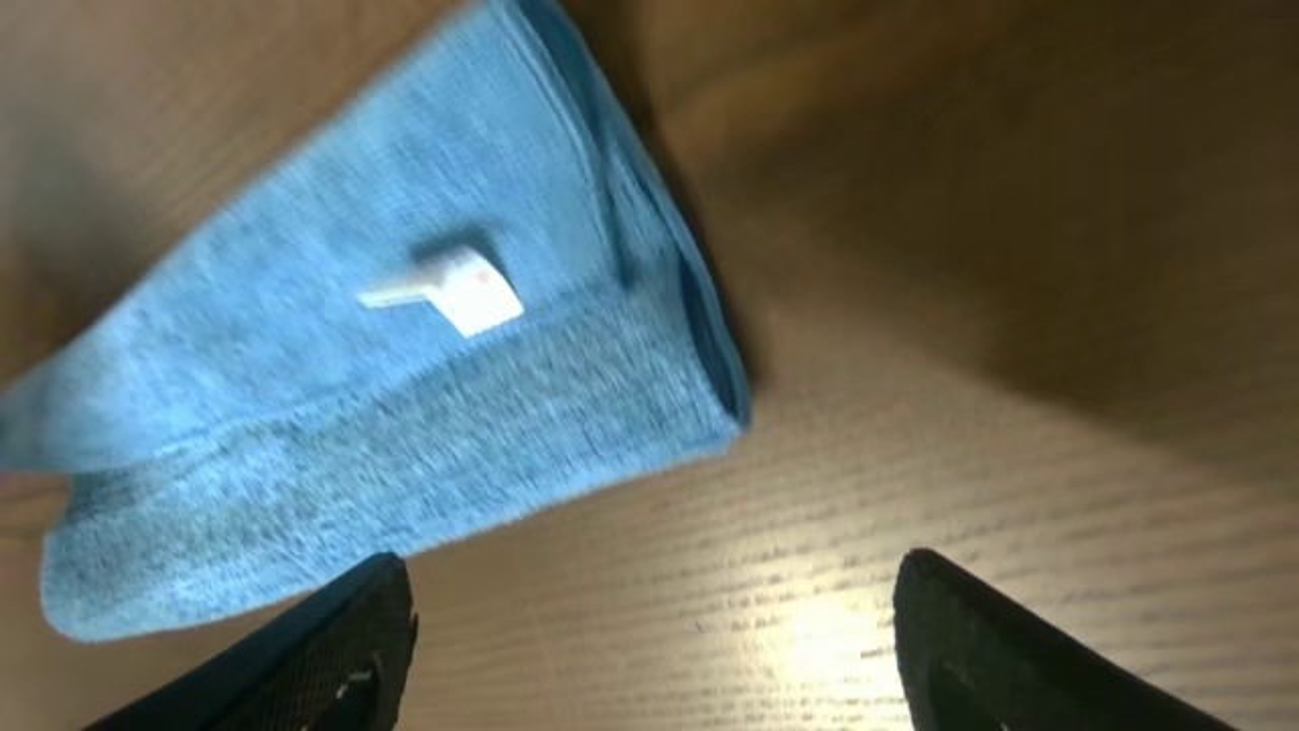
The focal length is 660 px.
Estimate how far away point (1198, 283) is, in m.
0.107
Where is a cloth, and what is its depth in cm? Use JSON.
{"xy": [287, 429], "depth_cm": 20.8}
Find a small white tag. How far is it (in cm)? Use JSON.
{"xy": [457, 283], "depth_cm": 15.6}
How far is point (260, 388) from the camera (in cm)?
20.4
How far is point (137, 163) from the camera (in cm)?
24.0
